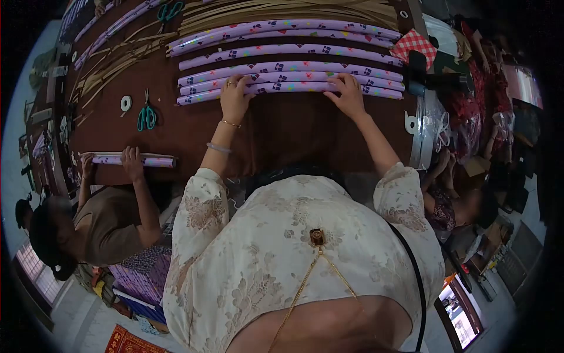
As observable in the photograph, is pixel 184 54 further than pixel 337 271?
Yes

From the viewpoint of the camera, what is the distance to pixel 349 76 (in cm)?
39.0

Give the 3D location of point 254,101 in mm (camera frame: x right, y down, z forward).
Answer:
(-62, -221, 470)

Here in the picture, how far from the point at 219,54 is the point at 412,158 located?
741mm

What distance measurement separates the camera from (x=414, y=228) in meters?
0.203

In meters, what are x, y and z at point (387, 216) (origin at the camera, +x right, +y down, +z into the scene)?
(0.206, 0.069, 0.283)

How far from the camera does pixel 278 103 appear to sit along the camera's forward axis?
0.473 m

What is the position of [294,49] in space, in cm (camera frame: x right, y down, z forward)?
(4.9, -35.6, 39.7)

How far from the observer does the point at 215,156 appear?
1.267 ft

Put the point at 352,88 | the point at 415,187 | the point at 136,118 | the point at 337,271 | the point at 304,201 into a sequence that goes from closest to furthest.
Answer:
1. the point at 337,271
2. the point at 304,201
3. the point at 415,187
4. the point at 352,88
5. the point at 136,118

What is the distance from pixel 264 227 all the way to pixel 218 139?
0.264 m

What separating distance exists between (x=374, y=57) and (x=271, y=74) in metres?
0.326

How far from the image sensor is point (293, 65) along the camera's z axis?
421 millimetres

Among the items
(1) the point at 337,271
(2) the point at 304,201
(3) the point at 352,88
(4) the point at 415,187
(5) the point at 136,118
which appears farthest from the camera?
(5) the point at 136,118

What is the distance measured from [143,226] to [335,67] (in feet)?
2.802

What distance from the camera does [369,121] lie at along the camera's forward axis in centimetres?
39.3

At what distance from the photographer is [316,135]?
0.511 m

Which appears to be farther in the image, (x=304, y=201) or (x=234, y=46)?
(x=234, y=46)

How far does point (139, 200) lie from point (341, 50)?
2.810ft

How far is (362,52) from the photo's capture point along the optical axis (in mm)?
391

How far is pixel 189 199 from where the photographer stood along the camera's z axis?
0.335m

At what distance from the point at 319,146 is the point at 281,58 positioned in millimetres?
283

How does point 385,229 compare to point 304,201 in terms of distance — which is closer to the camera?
point 385,229
